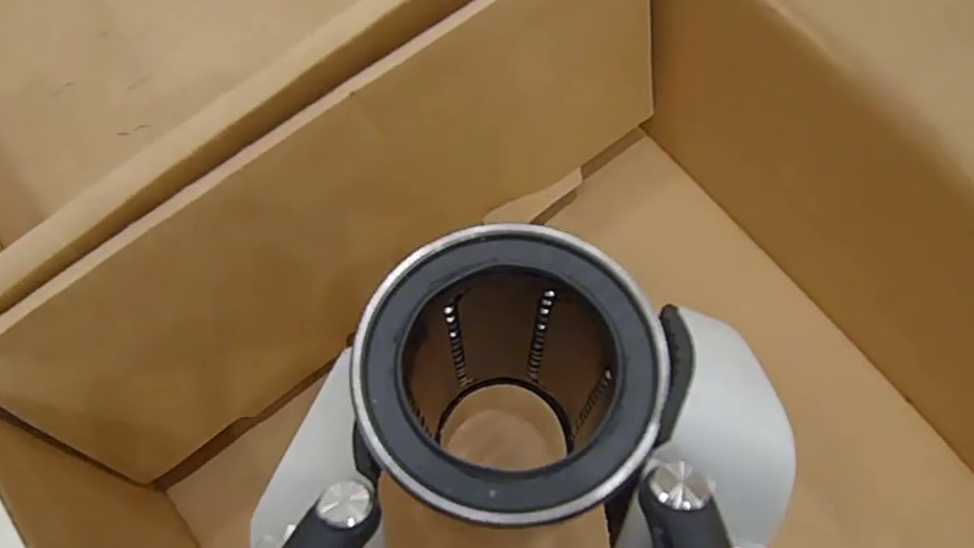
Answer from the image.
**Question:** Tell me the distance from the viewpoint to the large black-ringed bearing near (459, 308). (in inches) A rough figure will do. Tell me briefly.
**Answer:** From the viewpoint of this photo, the large black-ringed bearing near (459, 308) is 4 in away.

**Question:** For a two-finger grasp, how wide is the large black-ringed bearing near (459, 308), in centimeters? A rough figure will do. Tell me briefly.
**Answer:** The true width of the large black-ringed bearing near (459, 308) is 5 cm.

